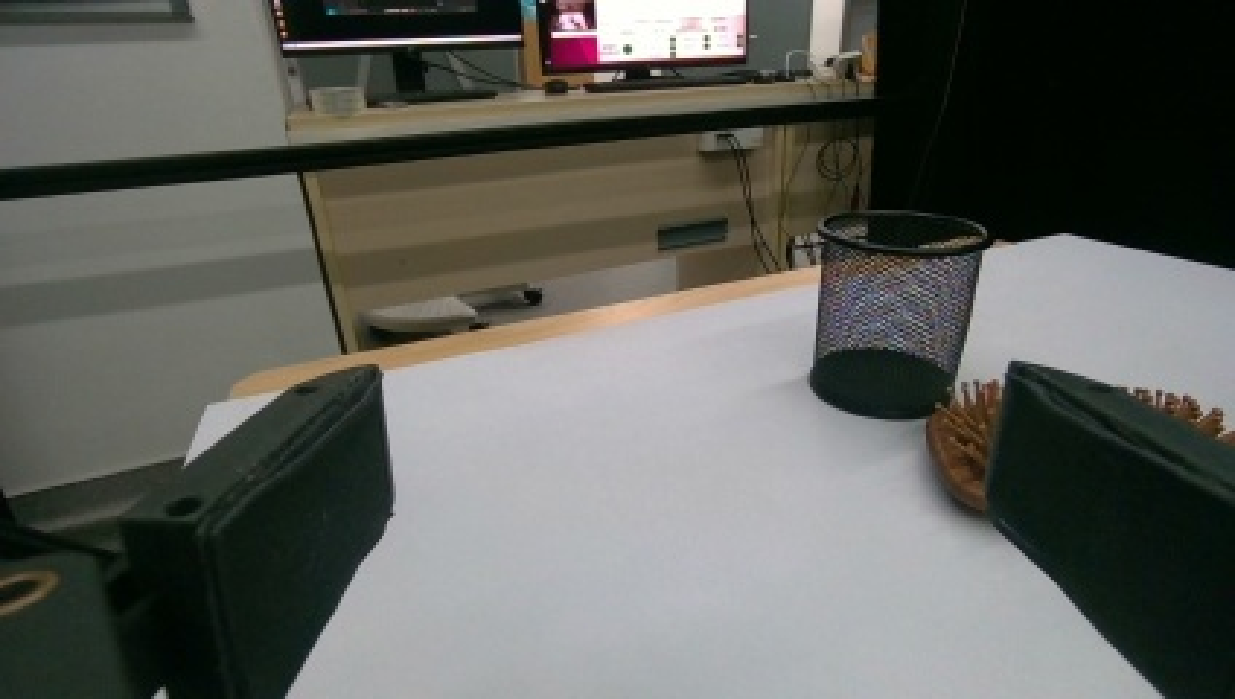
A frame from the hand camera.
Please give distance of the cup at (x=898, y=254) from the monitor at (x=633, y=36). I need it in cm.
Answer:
165.1 centimeters
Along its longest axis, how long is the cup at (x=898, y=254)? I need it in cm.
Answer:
12.4 centimeters
